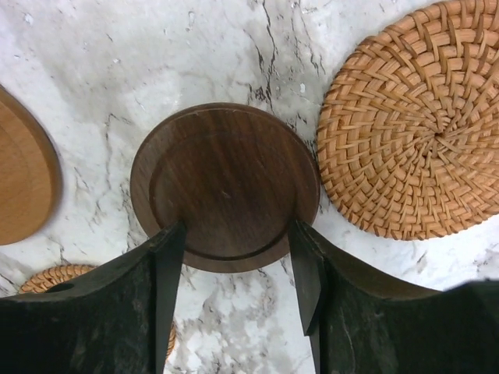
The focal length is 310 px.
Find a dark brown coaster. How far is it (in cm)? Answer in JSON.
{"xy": [227, 175], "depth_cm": 13.5}
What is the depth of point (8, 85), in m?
0.129
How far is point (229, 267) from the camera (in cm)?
15.9
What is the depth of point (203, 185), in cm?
13.7
